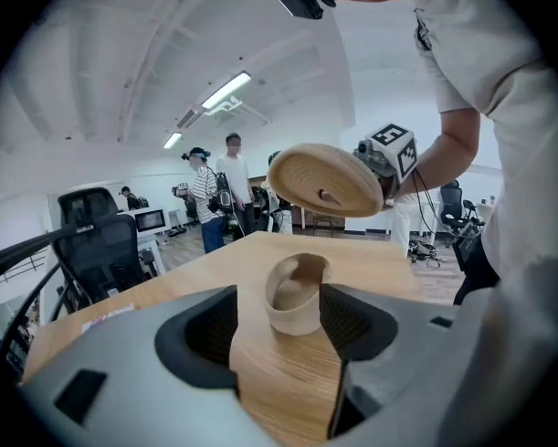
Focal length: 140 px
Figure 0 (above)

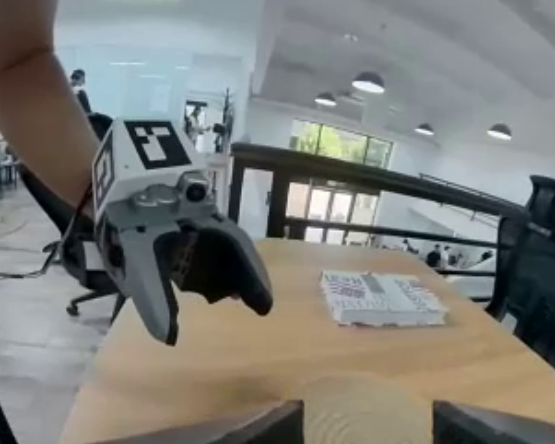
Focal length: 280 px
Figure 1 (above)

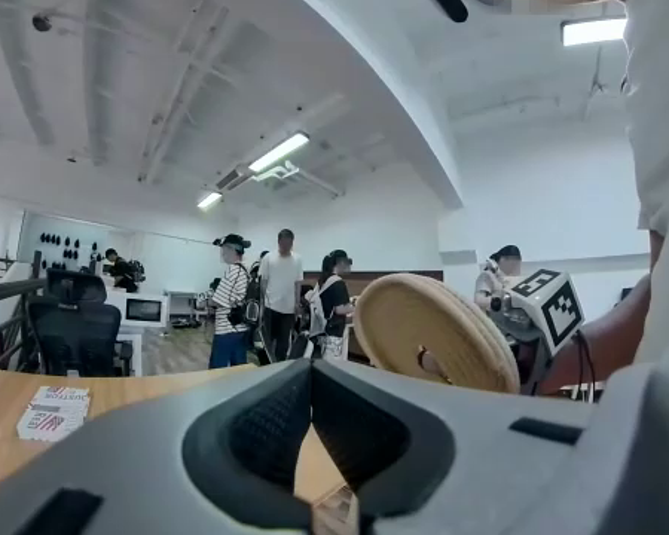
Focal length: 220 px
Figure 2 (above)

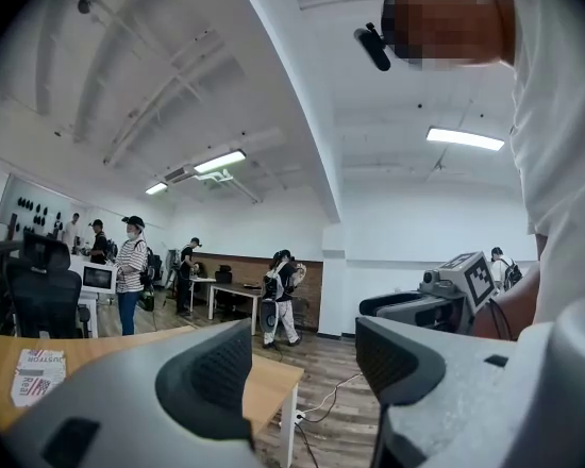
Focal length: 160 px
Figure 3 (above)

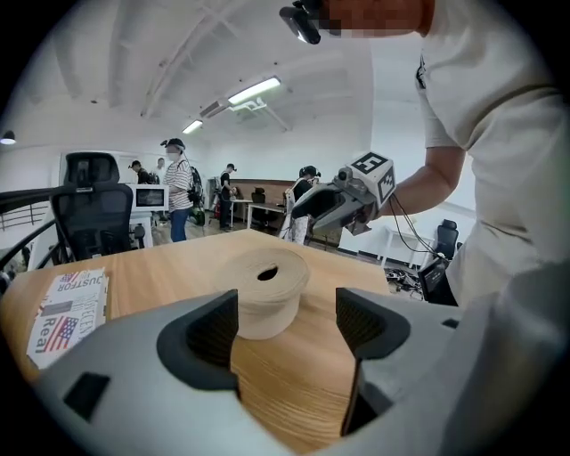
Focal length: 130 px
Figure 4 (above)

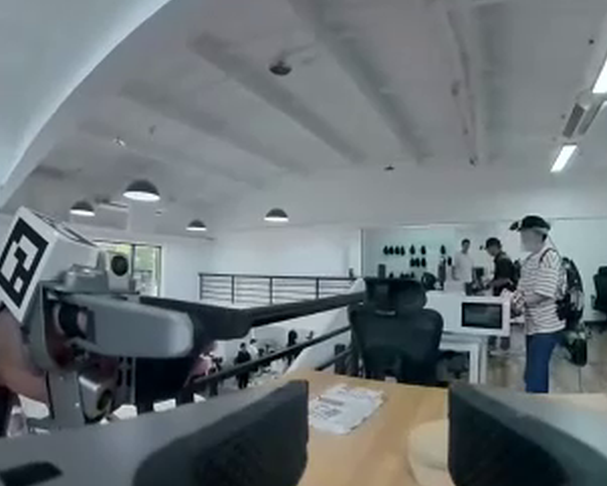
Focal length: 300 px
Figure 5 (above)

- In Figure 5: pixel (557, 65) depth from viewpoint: 2.29 metres
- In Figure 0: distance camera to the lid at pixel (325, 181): 0.17 metres
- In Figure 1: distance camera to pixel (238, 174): 0.97 metres
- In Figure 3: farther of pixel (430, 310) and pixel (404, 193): Pixel (404, 193)
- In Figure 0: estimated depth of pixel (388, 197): 0.20 metres
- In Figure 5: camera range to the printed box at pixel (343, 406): 0.84 metres
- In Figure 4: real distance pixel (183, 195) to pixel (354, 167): 1.74 metres
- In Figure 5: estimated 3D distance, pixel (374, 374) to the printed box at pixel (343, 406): 0.77 metres
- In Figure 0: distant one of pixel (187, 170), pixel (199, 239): Pixel (187, 170)
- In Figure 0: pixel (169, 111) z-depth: 2.37 metres
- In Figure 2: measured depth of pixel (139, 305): 1.31 metres
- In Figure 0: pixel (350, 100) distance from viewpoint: 1.29 metres
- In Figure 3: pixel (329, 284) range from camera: 2.77 metres
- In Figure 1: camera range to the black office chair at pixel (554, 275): 0.59 metres
